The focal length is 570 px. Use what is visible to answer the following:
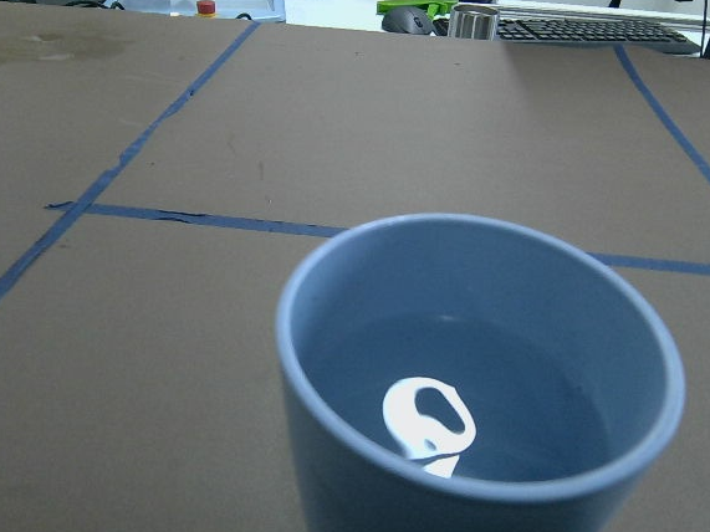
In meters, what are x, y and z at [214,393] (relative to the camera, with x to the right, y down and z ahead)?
(-0.056, 0.051, 0.232)

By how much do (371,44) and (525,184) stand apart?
12.07 inches

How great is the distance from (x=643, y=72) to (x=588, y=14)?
634 millimetres

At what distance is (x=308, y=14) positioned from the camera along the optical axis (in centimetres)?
104.6

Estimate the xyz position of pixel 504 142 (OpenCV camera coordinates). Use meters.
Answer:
(0.112, -0.093, 0.430)

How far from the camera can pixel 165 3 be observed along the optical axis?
0.957 meters

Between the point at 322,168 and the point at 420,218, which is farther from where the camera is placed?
the point at 322,168

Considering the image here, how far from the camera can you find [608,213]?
0.356 metres

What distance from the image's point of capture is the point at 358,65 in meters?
0.552

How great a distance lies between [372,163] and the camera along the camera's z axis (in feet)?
1.296

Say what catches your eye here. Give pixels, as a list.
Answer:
- water (514, 390)

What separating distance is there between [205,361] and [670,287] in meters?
0.237

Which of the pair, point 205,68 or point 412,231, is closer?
point 412,231

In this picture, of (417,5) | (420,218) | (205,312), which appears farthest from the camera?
(417,5)

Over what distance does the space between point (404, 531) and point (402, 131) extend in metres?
0.344

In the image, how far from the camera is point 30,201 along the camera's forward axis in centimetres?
33.9

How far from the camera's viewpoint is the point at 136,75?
505 mm

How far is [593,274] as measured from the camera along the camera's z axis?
139mm
